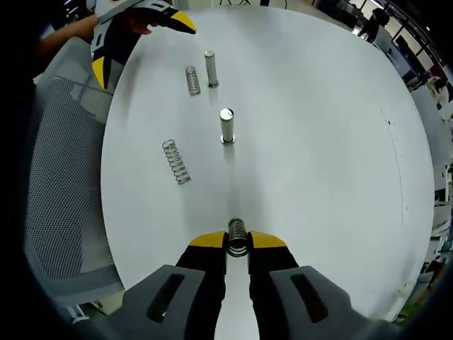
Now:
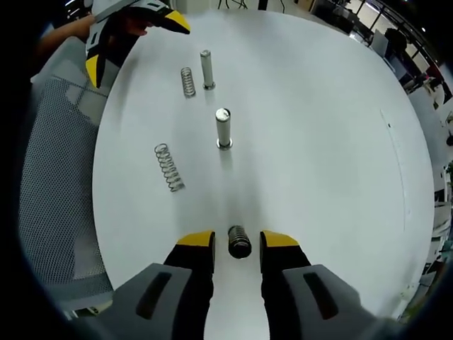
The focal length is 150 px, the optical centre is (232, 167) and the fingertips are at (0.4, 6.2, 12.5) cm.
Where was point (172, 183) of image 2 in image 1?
[179, 176]
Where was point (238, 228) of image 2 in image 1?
[238, 223]
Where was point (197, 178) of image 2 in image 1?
[202, 171]
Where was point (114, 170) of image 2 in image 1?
[122, 165]
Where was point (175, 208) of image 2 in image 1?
[182, 201]
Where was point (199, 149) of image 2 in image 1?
[204, 145]
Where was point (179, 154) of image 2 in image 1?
[185, 149]
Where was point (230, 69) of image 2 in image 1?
[233, 67]
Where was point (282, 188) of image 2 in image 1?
[282, 183]
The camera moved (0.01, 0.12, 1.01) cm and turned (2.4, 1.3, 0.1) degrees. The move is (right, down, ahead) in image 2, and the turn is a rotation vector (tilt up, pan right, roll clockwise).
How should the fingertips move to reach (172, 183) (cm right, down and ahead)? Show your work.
In image 1: (179, 176)
Lens distortion: small
With the camera's turn undone = (179, 176) rotated by (-2.4, -1.3, -0.1) degrees = (175, 183)
Disparity in x = 175 - 172 = 3 px, too small to triangulate
Estimated depth ~ 14.9 cm
Right of the camera ~ -6.3 cm
Down from the camera ~ 1.6 cm
Offset = (right, down, depth) - fingertips = (-6.3, 1.6, 14.9) - (0.4, 6.2, 12.5) = (-6.7, -4.6, 2.4) cm
If I closed now, would that point be between the fingertips? no
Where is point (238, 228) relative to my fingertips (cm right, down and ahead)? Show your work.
In image 1: (238, 223)
Lens distortion: small
With the camera's turn undone = (238, 223) rotated by (-2.4, -1.3, -0.1) degrees = (235, 230)
Disparity in x = 235 - 238 = -3 px, too small to triangulate
Estimated depth ~ 13.1 cm
Right of the camera ~ 0.6 cm
Down from the camera ~ 5.6 cm
Offset = (right, down, depth) - fingertips = (0.6, 5.6, 13.1) - (0.4, 6.2, 12.5) = (0.2, -0.6, 0.6) cm
If I closed now, would that point be between the fingertips? maybe
